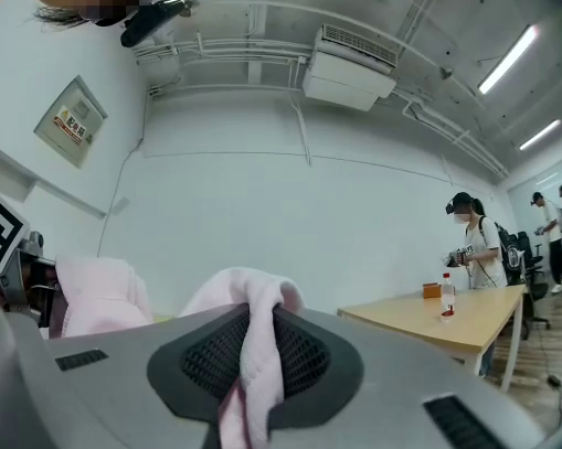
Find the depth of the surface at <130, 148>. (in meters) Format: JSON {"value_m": 1.116}
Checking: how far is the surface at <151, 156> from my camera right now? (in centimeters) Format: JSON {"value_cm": 120.1}
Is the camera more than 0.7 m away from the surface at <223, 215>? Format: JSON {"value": true}
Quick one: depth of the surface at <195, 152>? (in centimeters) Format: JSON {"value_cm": 127.6}
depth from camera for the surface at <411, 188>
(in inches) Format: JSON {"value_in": 61.7}
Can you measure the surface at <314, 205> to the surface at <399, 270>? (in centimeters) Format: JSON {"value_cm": 96.1}
